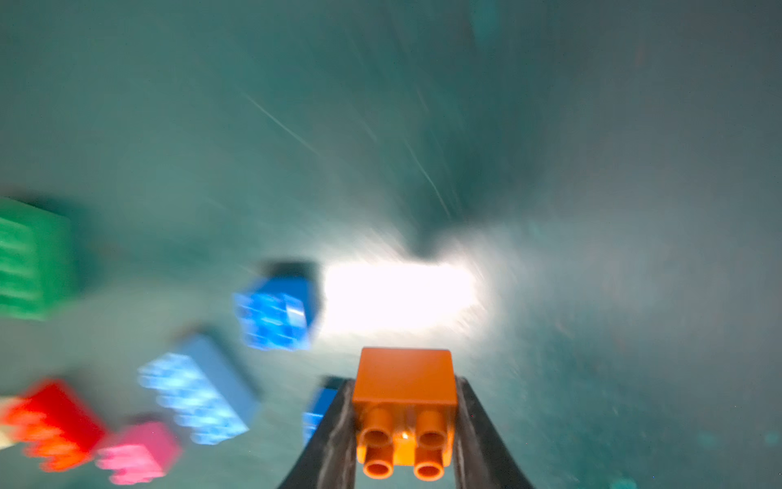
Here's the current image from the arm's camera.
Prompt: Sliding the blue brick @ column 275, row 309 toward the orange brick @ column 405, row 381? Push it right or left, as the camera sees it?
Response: Right

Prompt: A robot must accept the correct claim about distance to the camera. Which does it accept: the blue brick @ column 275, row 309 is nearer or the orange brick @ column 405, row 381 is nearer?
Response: The orange brick is nearer

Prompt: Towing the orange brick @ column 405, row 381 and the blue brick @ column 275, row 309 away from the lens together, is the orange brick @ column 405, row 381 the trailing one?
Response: Yes

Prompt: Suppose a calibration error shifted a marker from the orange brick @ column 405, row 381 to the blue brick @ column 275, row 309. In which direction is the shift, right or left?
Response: Left

